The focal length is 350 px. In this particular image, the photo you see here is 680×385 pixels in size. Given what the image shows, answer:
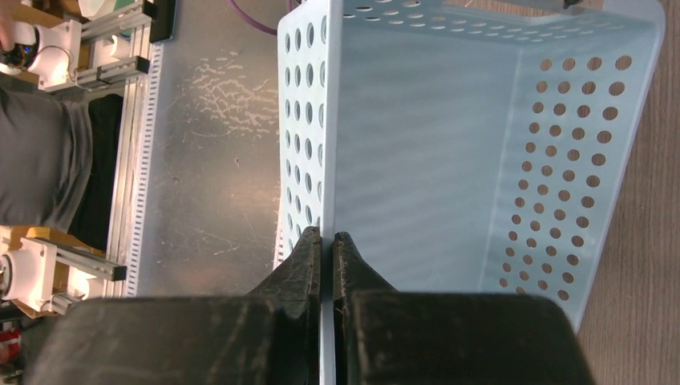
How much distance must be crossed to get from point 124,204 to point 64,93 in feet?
1.402

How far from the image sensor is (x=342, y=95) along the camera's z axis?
0.656 ft

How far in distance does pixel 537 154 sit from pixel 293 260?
22.4cm

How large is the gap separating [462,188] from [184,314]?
0.256 m

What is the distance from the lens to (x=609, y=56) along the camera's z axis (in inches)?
8.15

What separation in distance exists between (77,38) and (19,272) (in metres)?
0.551

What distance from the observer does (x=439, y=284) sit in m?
0.287

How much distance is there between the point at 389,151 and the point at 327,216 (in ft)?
0.367

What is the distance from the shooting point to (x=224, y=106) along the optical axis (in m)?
0.582

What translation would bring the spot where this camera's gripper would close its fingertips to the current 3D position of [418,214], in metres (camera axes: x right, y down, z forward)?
(0.063, -0.005, 0.104)

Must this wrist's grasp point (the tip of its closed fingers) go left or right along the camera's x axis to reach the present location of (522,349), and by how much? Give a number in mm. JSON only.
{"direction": "right", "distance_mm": 20}

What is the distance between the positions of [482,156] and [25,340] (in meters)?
3.558

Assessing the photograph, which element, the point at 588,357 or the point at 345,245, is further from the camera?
the point at 588,357

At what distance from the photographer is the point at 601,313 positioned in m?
0.316

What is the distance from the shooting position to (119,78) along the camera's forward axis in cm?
74.4

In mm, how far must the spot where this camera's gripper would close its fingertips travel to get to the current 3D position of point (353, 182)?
76

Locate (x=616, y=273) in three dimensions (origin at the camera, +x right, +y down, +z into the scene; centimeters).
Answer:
(25.5, 6.9, 31.2)

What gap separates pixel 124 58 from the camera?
715mm

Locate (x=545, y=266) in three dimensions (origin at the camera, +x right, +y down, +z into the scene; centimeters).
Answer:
(15.9, 5.3, 26.0)

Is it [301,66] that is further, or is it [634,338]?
[634,338]

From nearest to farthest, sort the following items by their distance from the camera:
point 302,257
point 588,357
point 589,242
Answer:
point 302,257, point 589,242, point 588,357

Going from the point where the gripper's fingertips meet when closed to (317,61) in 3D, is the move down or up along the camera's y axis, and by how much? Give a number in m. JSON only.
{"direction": "up", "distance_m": 0.067}

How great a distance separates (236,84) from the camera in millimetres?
571

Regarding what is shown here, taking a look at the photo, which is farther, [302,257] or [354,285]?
[302,257]

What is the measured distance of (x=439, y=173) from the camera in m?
0.250

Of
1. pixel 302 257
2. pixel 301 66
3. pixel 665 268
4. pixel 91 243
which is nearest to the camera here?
pixel 302 257

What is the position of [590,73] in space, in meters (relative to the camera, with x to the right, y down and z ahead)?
(0.160, -0.078, 0.216)
